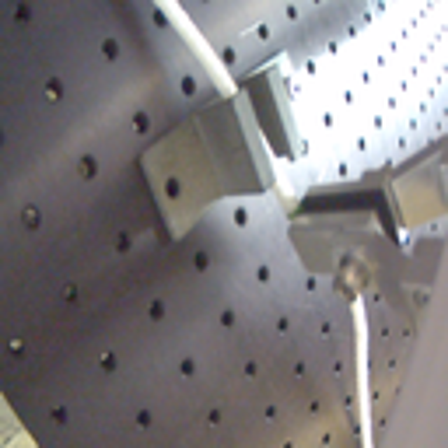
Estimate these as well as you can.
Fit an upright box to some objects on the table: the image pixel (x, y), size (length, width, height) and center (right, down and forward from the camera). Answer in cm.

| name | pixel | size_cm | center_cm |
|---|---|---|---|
| metal bracket | [218, 152] | [3.5, 2.9, 2.9] | [-0.7, -1.5, 13.8] |

